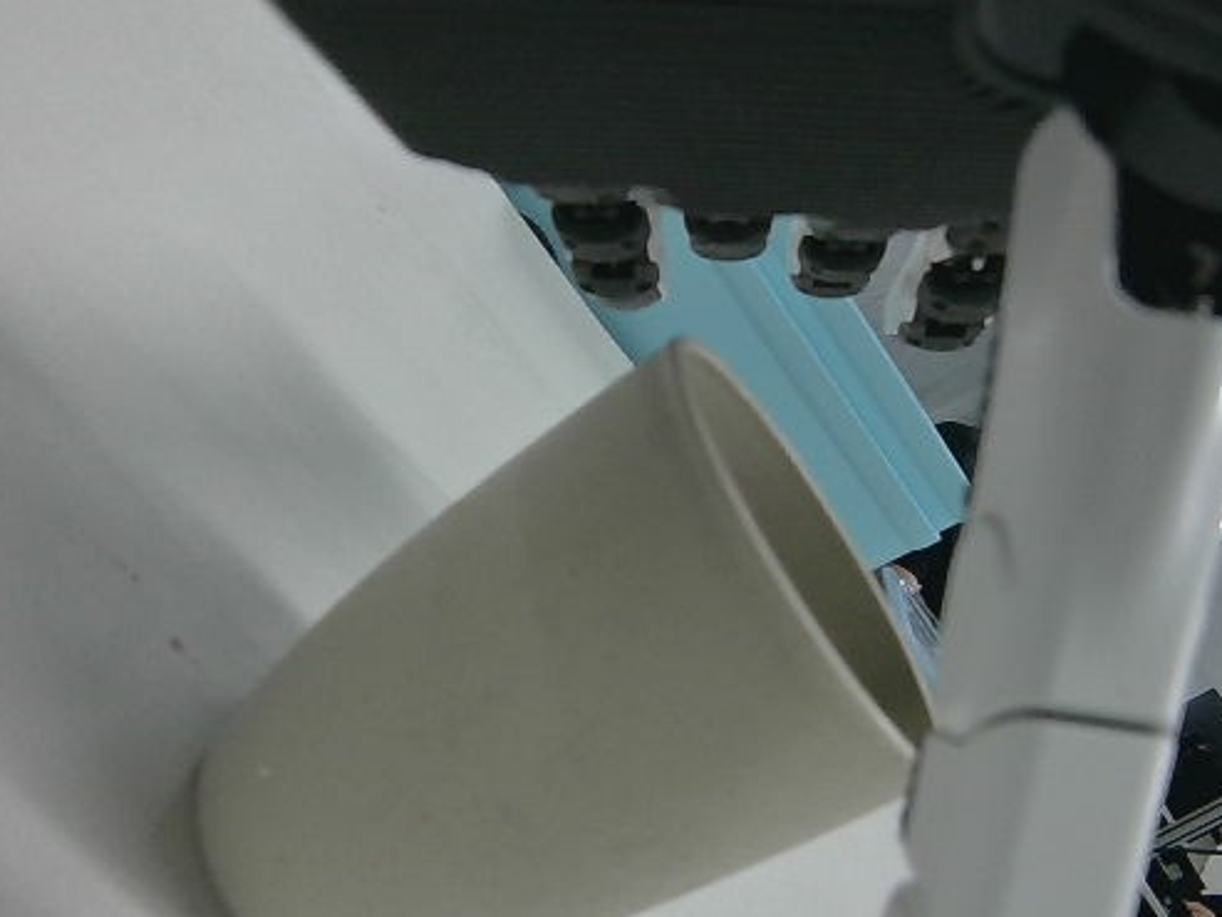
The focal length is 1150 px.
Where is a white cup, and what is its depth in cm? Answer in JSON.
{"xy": [628, 677], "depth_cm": 14.7}
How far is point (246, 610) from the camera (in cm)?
22.5
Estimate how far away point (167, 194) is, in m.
0.288
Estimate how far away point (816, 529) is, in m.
0.217
